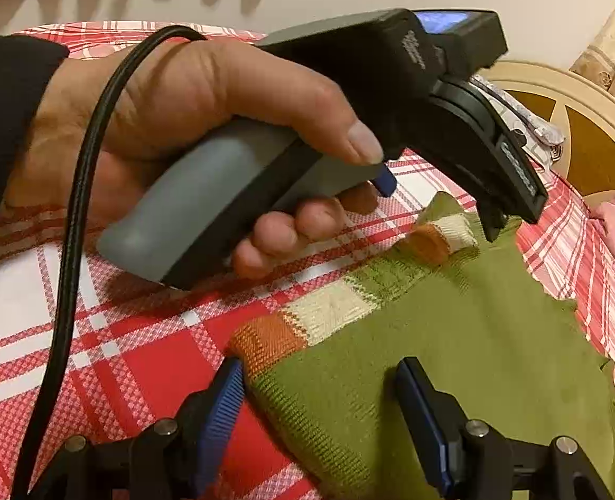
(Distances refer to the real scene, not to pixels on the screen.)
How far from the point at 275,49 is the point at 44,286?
0.132 m

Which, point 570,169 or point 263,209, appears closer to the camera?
point 263,209

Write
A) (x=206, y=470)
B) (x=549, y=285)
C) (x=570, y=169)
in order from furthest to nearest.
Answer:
(x=570, y=169), (x=549, y=285), (x=206, y=470)

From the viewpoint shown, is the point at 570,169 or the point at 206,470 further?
the point at 570,169

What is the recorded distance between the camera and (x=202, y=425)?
2.96 inches

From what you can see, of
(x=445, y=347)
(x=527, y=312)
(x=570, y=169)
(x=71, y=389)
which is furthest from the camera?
(x=570, y=169)

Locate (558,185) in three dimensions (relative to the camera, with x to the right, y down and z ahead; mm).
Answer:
(914, -264, 914)

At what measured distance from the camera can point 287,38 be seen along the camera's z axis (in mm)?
97

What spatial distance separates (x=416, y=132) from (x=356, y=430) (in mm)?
114

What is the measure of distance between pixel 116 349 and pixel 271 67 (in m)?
0.113

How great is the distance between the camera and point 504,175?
0.370ft

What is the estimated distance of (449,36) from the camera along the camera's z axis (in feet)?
0.366

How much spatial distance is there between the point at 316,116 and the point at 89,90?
3.14 inches

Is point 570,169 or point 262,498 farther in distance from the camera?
point 570,169

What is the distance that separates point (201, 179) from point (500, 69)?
1.751 metres

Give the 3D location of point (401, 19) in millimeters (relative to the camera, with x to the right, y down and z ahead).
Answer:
(30, -79, 86)

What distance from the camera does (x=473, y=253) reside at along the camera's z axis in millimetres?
211

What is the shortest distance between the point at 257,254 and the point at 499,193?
109mm

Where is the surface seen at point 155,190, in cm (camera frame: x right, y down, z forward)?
(-5.2, -2.1, 10.1)

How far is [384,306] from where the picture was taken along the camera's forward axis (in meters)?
0.145

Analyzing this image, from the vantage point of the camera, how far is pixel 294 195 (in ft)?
0.416

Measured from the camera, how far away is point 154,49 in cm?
8.6

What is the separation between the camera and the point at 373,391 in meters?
0.114
